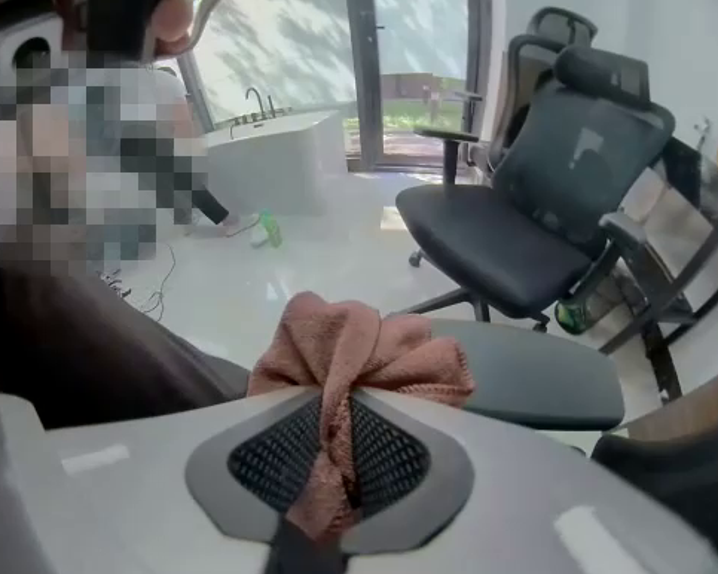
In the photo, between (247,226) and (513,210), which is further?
(247,226)

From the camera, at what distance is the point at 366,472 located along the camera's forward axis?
88 millimetres

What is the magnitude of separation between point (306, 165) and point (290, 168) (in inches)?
4.16

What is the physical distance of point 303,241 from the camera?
1247 millimetres

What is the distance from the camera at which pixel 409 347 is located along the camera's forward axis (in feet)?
0.397

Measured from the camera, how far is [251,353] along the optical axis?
0.825 metres

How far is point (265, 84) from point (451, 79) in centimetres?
148.5

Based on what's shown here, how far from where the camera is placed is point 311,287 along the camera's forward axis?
40.61 inches

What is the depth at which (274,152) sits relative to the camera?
1.119m

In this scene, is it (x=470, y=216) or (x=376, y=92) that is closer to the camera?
(x=470, y=216)

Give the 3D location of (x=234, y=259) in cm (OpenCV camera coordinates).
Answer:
(-71.8, -15.4, 116.8)

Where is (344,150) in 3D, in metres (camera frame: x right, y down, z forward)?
(-0.108, -1.133, 1.675)

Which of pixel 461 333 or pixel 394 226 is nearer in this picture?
pixel 461 333

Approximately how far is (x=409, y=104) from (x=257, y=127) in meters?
1.234

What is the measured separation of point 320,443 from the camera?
101 mm

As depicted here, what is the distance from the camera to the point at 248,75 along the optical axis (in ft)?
4.205

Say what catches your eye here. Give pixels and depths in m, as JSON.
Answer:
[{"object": "bunched salmon-pink cloth", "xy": [359, 356], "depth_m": 0.111}]

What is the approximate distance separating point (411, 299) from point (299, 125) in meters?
1.207
